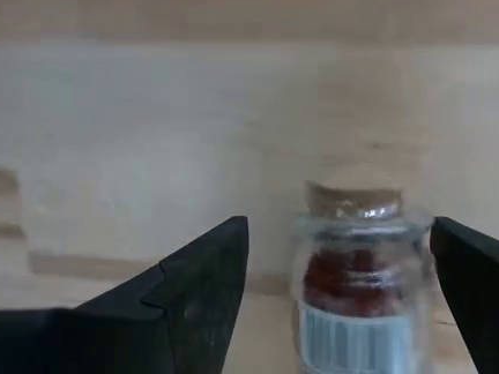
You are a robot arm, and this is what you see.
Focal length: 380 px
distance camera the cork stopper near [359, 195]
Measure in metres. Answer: 0.125 m
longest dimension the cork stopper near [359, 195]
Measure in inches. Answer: 1.3 in
